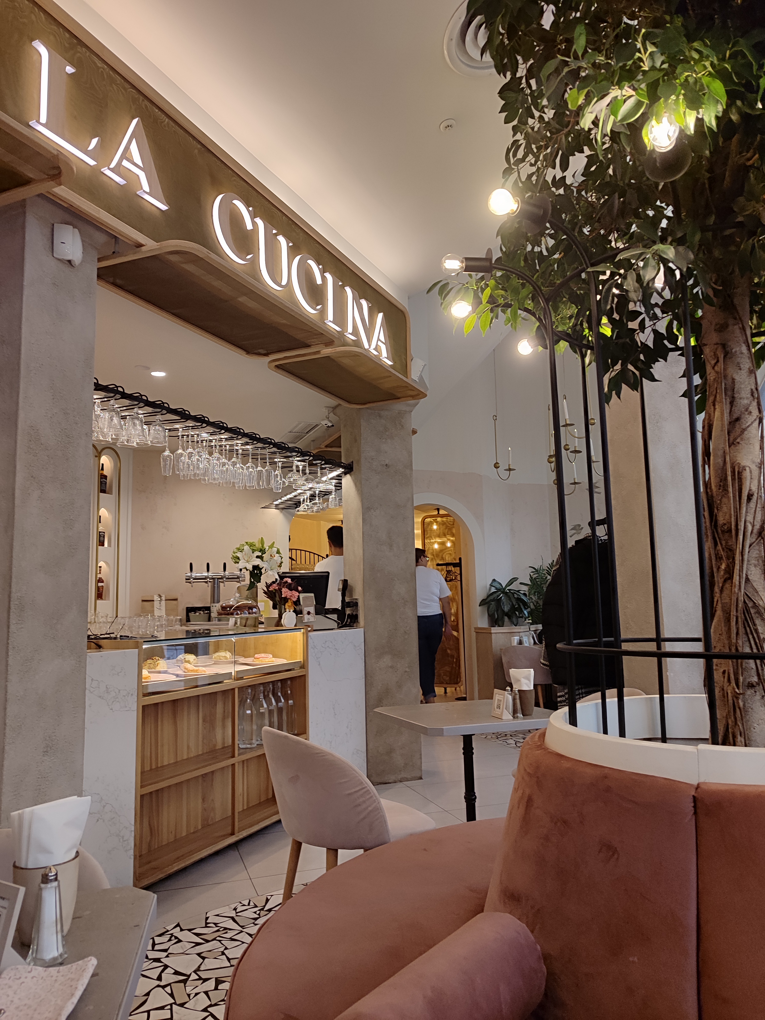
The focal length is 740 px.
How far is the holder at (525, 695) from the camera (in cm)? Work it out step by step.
Edges: (523, 668), (524, 716)
Real size ≈ 18.0 cm
Apparent size = √((524 - 523)² + (716 - 668)²) = 48 px
Depth = focal length × real size / apparent size = 740 × 18.0 / 48 = 277.5 cm
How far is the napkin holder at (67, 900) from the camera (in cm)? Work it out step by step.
Edges: (28, 867), (28, 946)
Real size ≈ 10.4 cm
Apparent size = 946 - 867 = 79 px
Depth = focal length × real size / apparent size = 740 × 10.4 / 79 = 97.4 cm
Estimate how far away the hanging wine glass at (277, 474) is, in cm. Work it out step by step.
Edges: (275, 459), (280, 491)
Real size ≈ 20.8 cm
Apparent size = √((280 - 275)² + (491 - 459)²) = 32 px
Depth = focal length × real size / apparent size = 740 × 20.8 / 32 = 481.0 cm
